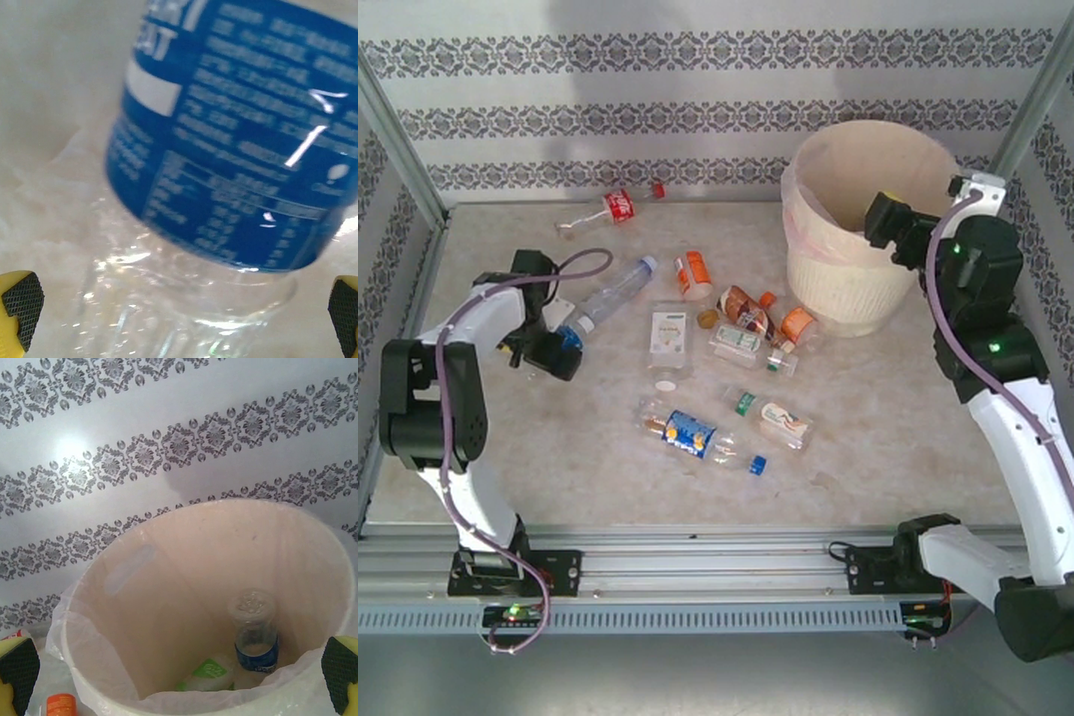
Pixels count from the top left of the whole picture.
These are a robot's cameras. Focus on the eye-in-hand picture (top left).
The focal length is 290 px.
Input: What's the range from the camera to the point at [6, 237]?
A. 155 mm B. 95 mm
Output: A.
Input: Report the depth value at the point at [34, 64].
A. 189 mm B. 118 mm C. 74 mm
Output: B.
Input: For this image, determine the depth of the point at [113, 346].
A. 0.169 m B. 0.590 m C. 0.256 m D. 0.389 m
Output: A.
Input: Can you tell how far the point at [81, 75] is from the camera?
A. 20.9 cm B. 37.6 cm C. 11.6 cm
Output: C.
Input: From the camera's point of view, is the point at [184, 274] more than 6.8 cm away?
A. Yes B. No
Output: A.
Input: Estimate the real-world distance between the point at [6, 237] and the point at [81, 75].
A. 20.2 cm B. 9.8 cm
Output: B.
